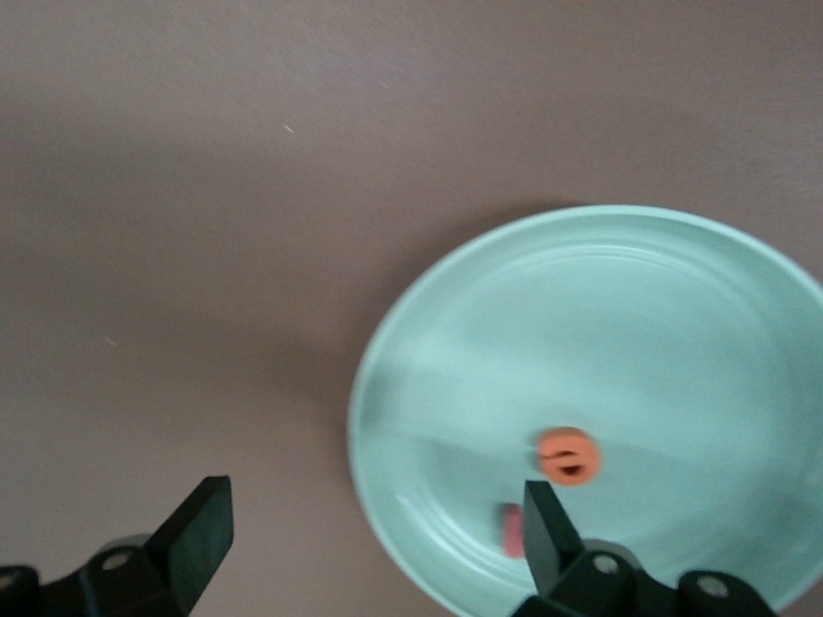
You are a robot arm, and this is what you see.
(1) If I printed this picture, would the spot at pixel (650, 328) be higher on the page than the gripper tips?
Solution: Yes.
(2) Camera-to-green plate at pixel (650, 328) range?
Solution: The camera is separated from the green plate at pixel (650, 328) by 7.9 in.
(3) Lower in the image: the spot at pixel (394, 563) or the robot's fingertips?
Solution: In the image, the spot at pixel (394, 563) appears lower than the robot's fingertips.
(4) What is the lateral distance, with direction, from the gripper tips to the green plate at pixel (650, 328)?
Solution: The left-right offset of the green plate at pixel (650, 328) with respect to the end effector is 4.2 in right.
